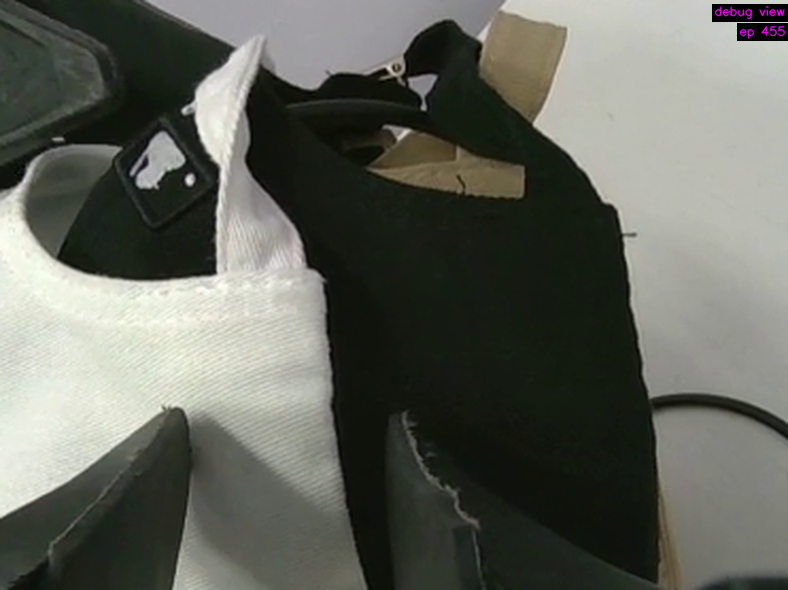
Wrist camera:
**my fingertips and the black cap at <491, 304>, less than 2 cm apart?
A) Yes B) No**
B)

